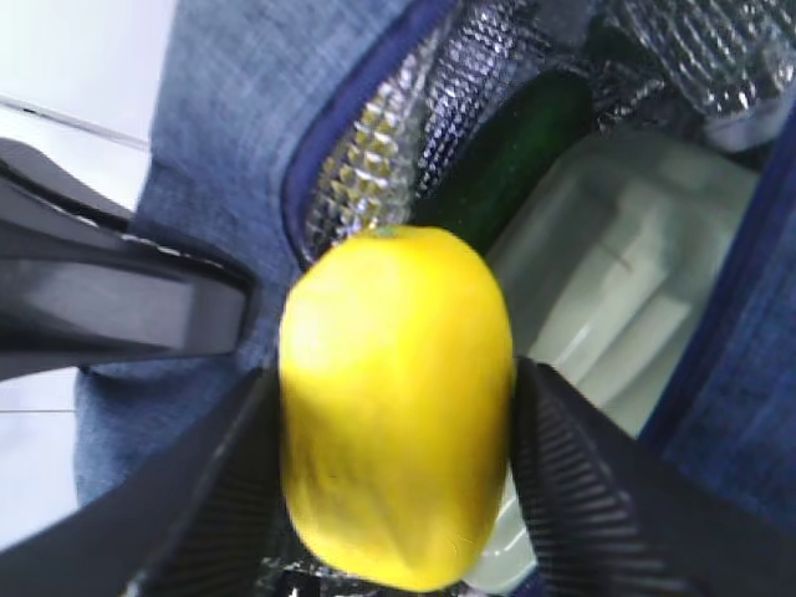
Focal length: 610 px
Looking through the gripper camera, what's the vertical distance between the gripper's aim line and the lemon @ (396, 403) in millimetres? Leave out the unit. Positive means up.

+13

How big is the sideways gap from the hand to the lunch box @ (610, 300), and which way in millimetres? Leave out the unit. Count right as positive.

+60

how far do the fingers have to go forward to get to the lunch box @ (610, 300)
(in millimetres) Leave out the unit.

48

